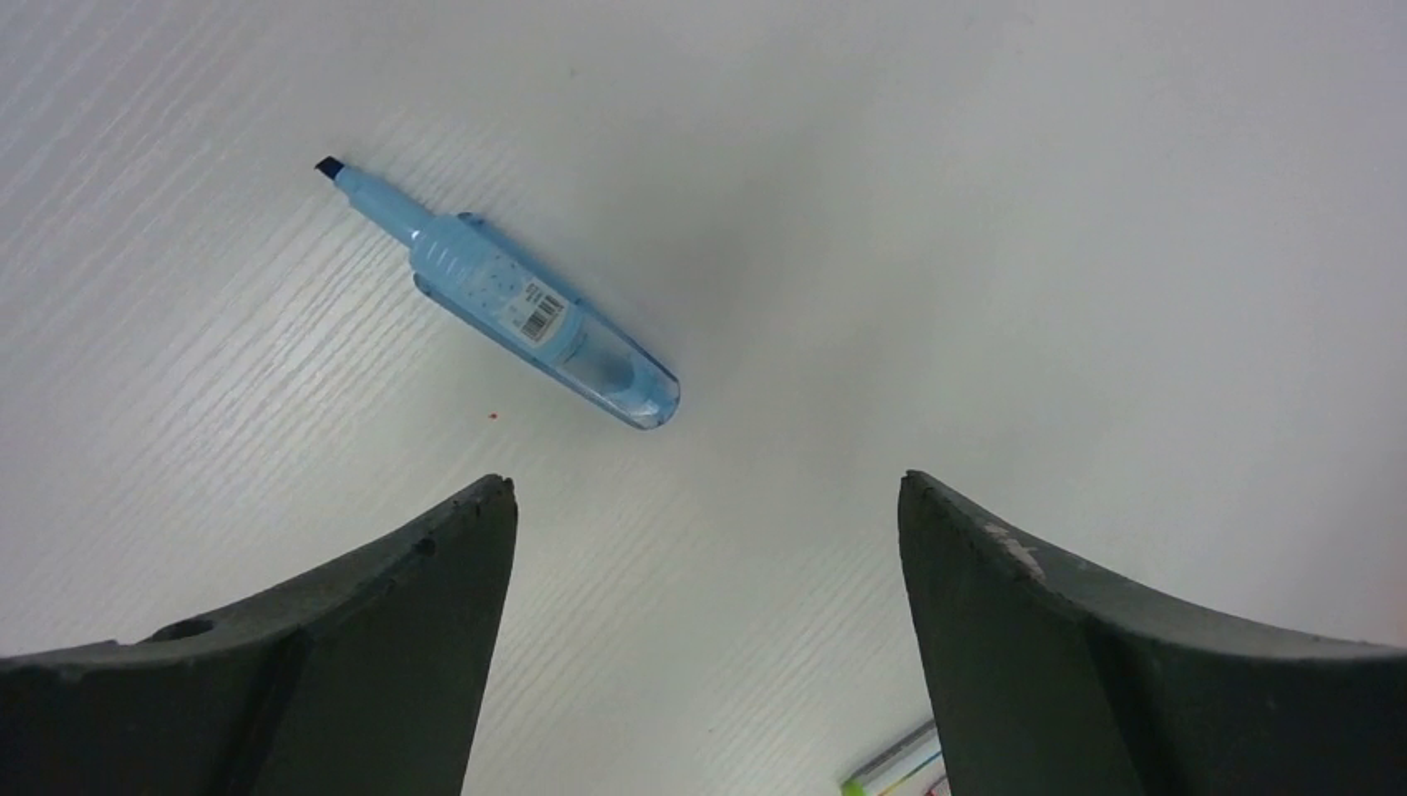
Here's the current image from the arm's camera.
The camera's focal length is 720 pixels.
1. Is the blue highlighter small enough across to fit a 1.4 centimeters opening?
no
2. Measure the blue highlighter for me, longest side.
12 centimeters
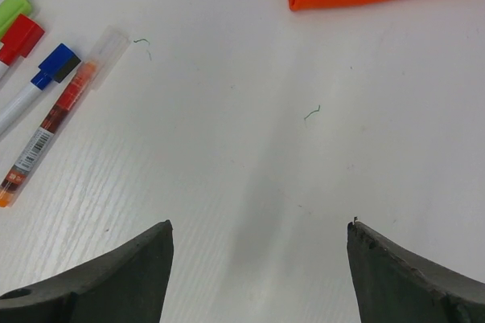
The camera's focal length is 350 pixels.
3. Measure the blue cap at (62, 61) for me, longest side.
3 centimeters
